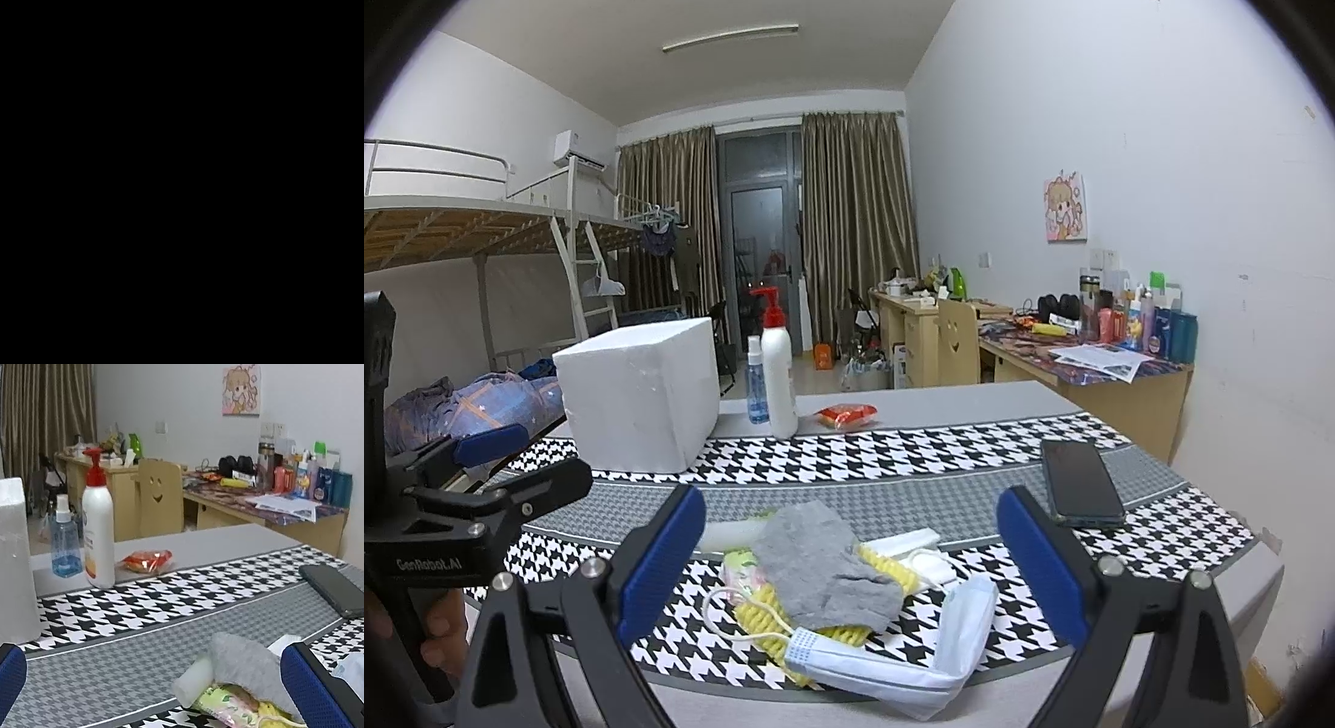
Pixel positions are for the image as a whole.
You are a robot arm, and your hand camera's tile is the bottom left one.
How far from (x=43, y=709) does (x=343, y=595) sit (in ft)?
1.407

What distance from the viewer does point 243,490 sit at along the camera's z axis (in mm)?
1274

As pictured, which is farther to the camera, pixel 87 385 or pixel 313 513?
pixel 87 385

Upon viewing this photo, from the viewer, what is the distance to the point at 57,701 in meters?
0.233

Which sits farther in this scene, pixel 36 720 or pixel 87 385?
pixel 87 385

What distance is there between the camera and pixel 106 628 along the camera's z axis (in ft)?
1.139

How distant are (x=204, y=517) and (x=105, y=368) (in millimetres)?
2913

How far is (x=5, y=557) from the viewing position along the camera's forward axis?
0.260 m

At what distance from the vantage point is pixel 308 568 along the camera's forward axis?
51.6 centimetres

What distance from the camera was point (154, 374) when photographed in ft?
7.493

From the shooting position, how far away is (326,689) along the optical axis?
7.8cm

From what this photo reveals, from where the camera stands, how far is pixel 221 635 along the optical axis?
0.948 feet

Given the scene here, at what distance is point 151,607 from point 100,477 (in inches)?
7.40

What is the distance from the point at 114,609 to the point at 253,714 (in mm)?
233

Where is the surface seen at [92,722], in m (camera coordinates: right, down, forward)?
(-0.072, 0.147, 0.218)

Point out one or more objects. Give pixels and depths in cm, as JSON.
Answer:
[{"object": "lotion pump bottle", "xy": [97, 522], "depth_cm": 39.9}, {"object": "grey cloth", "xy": [242, 669], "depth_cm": 23.8}, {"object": "blue spray bottle", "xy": [65, 542], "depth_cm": 44.8}, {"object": "tissue pack", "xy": [225, 707], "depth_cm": 21.3}, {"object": "white sponge", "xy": [192, 682], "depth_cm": 22.4}, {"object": "red snack packet", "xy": [147, 561], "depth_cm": 48.7}]

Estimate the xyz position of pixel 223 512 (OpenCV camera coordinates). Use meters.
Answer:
(0.146, -0.117, 1.060)

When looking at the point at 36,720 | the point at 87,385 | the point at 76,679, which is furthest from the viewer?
the point at 87,385
